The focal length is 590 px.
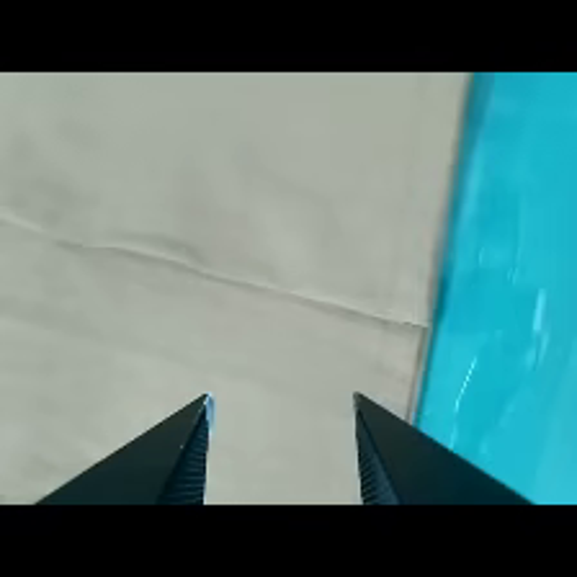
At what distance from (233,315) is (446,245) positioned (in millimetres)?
129

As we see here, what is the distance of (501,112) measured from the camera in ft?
0.963

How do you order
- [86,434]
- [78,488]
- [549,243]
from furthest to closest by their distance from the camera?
[86,434], [549,243], [78,488]

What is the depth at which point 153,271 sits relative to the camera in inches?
14.61

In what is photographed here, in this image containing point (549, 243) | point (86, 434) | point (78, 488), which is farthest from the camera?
point (86, 434)

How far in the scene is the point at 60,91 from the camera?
36.6 cm

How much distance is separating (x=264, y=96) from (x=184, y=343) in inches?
6.10

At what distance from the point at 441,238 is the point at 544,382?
3.67 inches

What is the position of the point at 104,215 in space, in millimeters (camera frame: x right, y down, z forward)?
(-93, -67, 374)

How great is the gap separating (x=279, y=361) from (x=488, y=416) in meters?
0.120

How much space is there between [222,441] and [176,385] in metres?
0.047

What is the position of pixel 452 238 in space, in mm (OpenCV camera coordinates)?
(106, -43, 312)

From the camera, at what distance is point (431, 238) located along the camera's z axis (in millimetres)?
315

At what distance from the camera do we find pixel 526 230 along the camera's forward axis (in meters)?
0.300

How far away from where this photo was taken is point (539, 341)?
0.309 m

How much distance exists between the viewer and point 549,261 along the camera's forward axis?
0.300 meters

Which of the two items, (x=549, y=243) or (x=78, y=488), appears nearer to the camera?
(x=78, y=488)

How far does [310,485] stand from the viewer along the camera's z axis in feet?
1.196

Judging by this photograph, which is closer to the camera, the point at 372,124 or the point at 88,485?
the point at 88,485

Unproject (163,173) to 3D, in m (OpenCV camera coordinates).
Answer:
(-0.052, -0.089, 0.356)

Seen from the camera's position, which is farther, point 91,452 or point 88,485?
point 91,452

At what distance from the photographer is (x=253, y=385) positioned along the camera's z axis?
0.364 meters

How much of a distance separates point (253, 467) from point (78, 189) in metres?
0.209
